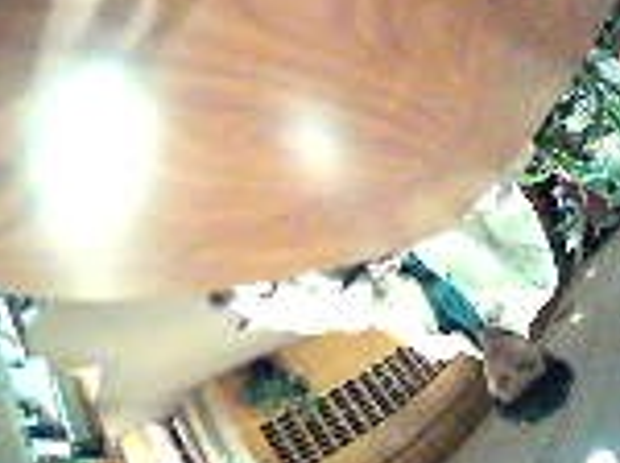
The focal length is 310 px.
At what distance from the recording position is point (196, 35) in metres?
0.060

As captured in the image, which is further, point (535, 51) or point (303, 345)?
point (303, 345)

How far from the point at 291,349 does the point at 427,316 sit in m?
4.443

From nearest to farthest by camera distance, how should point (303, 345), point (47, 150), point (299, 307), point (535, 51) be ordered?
1. point (47, 150)
2. point (535, 51)
3. point (299, 307)
4. point (303, 345)

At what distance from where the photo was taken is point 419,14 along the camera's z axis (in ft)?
0.281

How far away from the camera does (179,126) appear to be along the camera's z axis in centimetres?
8.1

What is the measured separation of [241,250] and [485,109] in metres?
0.174

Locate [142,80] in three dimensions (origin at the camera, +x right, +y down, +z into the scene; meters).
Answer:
(-0.042, -0.033, 0.064)

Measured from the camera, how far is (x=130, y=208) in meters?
0.099

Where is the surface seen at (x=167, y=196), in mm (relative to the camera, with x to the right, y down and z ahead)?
(-48, -9, 103)

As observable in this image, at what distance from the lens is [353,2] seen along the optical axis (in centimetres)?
7.1

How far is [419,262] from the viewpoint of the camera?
2.785ft

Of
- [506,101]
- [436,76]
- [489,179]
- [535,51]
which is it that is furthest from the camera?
[489,179]

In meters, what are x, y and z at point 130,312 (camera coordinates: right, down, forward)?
(-1.059, 0.566, 1.844)

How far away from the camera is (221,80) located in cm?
7.5

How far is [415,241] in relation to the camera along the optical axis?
0.337m

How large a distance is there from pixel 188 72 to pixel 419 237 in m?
0.307

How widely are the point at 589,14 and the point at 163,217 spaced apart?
36.3cm

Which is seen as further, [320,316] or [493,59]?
[320,316]

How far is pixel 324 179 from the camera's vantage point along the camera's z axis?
0.463ft

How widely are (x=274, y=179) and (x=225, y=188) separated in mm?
20

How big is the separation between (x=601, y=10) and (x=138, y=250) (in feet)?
1.430
